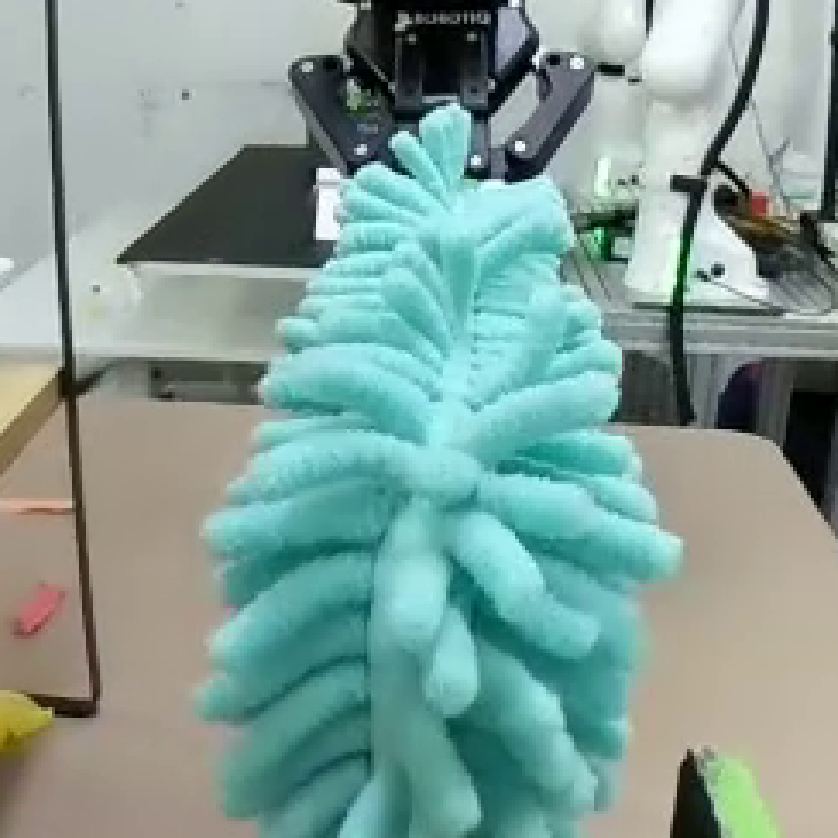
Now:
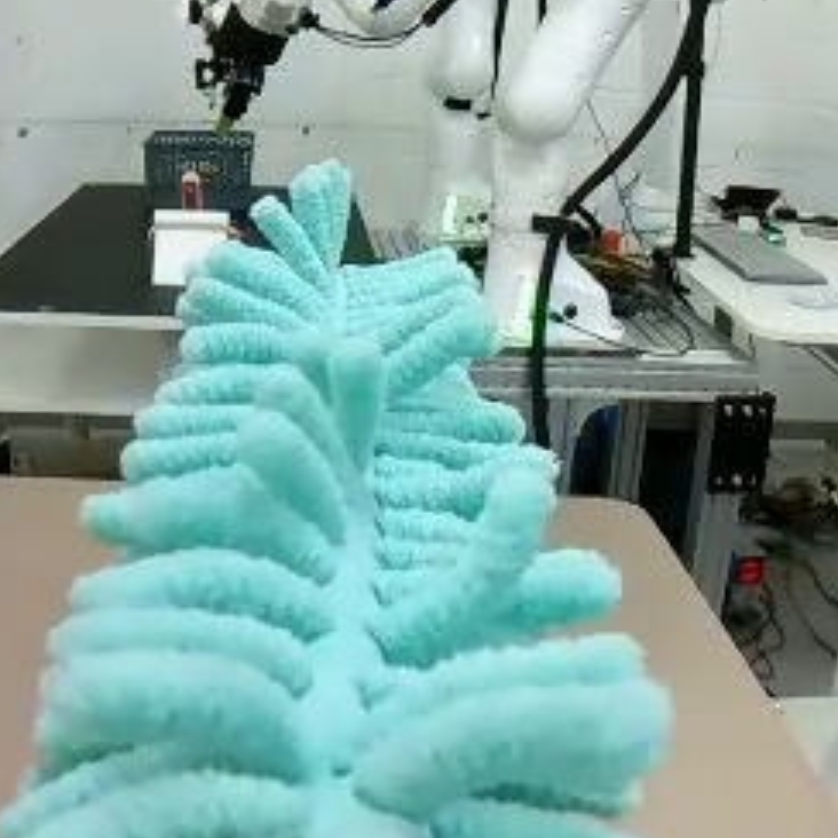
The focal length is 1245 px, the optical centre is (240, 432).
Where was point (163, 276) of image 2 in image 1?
[327, 232]
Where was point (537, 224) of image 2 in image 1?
[678, 184]
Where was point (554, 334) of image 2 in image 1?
[699, 291]
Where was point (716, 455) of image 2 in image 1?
out of view
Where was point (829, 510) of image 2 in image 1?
out of view
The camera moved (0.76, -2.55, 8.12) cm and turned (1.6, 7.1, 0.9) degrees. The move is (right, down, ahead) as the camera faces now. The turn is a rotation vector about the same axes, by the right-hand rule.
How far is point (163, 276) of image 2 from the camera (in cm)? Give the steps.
In image 1: (327, 232)
Lens distortion: small
Corrected for the turn = (327, 232) rotated by (-1.6, -7.1, -0.9) degrees = (170, 268)
Shift in y = 268 - 276 = -8 px, too small to triangulate
Depth by eye ≈ 177.5 cm
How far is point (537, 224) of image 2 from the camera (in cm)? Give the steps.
In image 1: (678, 184)
Lens distortion: too large to triangulate
Depth by eye ≈ 167.0 cm
